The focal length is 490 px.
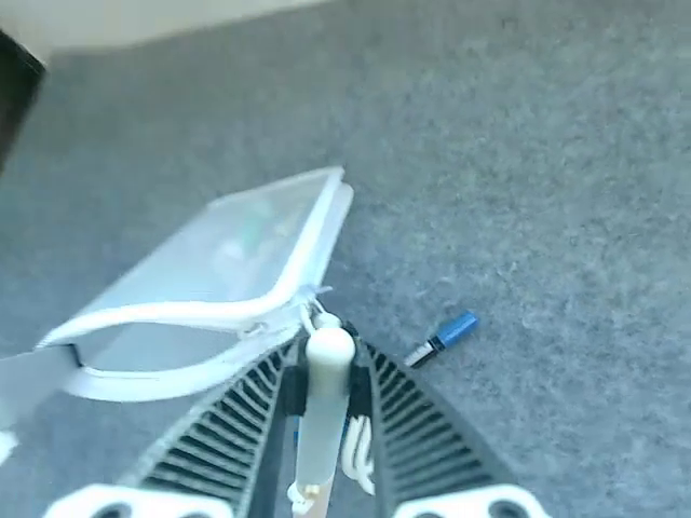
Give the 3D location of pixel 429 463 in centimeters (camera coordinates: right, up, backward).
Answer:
(1.3, -3.7, -8.7)

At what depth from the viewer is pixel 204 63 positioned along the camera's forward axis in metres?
0.51

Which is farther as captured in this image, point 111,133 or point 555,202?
point 111,133

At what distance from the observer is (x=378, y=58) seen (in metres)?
0.42

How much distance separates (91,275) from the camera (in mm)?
467

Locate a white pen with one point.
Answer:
(322,404)

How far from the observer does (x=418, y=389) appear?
0.11m

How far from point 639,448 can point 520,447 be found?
5.7 cm

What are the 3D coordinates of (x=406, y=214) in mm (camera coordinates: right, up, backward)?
(34, 32, -348)

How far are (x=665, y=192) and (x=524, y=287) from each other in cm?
9.7

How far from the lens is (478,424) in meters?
0.28

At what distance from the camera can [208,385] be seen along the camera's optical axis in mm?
214

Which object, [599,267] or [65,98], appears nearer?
[599,267]

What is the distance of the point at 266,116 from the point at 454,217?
0.705 feet

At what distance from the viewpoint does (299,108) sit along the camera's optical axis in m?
0.43

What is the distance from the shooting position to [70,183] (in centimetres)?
53.0

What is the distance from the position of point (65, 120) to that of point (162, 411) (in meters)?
0.40

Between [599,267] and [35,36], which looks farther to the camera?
[35,36]
